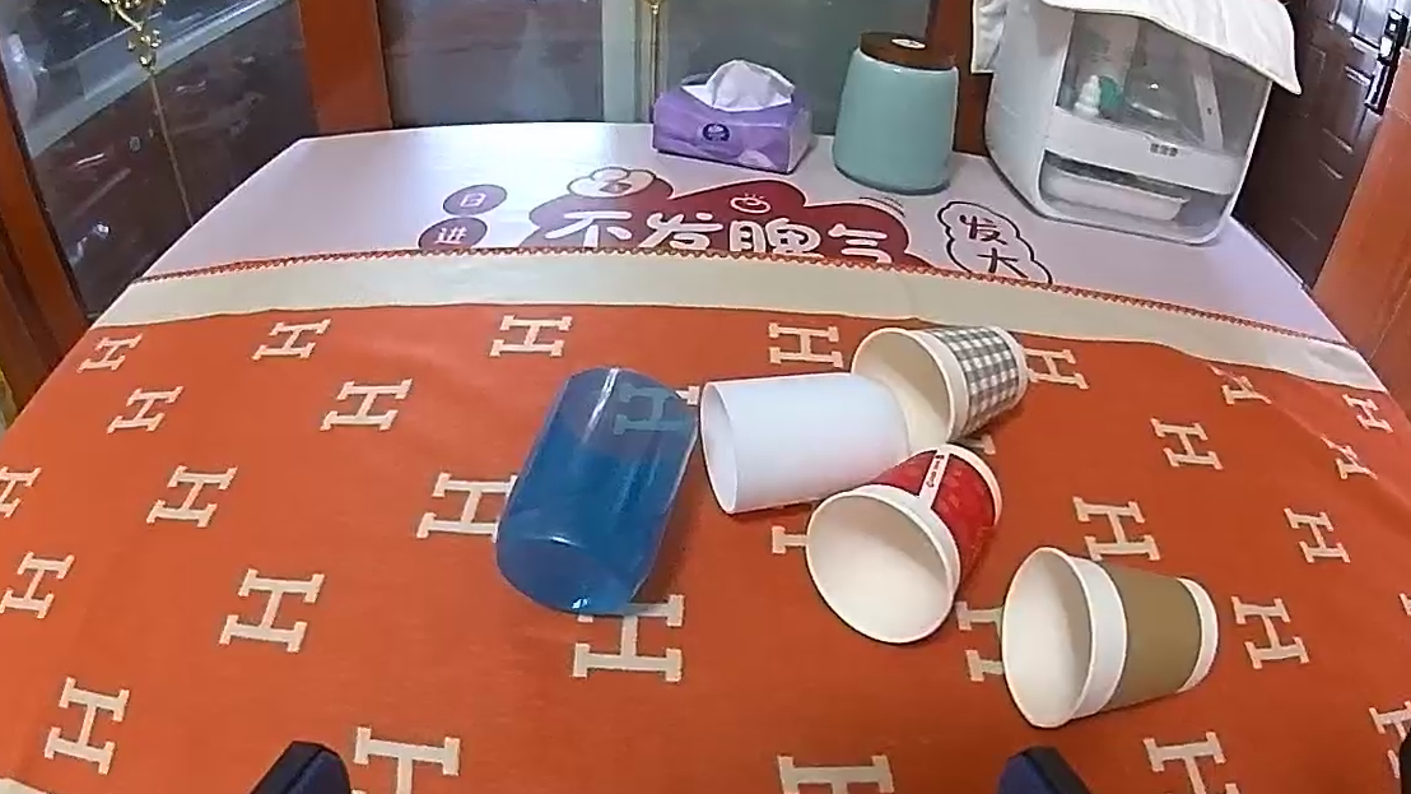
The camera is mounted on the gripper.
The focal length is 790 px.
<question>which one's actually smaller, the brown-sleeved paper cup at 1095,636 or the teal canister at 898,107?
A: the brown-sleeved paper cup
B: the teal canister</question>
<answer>A: the brown-sleeved paper cup</answer>
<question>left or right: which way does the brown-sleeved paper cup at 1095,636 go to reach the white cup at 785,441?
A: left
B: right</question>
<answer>A: left</answer>
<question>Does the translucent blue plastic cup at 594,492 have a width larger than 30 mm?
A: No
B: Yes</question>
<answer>B: Yes</answer>
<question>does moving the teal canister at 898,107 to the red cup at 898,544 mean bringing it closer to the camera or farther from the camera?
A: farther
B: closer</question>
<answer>B: closer</answer>
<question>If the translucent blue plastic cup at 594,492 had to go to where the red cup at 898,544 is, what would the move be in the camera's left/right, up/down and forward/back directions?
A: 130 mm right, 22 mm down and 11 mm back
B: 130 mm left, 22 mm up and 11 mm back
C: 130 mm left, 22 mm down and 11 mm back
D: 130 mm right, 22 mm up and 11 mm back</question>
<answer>A: 130 mm right, 22 mm down and 11 mm back</answer>
